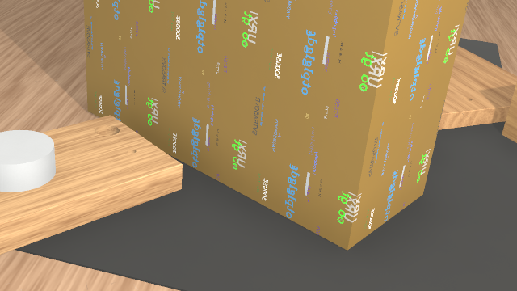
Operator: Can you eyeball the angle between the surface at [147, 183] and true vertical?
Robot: About 0 degrees
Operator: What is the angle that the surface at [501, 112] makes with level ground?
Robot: About 90 degrees
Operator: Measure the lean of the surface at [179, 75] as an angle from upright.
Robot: About 0 degrees
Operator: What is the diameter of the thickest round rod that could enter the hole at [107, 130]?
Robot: About 1.7 centimetres
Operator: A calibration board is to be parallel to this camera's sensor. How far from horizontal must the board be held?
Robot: About 63 degrees
